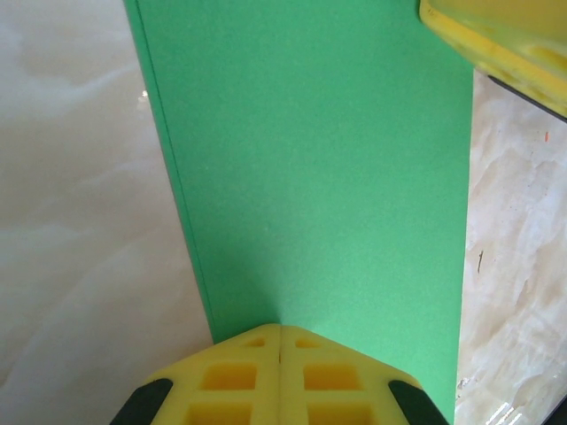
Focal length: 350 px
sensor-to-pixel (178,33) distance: 2.4in
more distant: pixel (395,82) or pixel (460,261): pixel (460,261)
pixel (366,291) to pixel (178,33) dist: 3.4in
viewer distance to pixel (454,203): 4.7in
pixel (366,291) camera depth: 4.2in
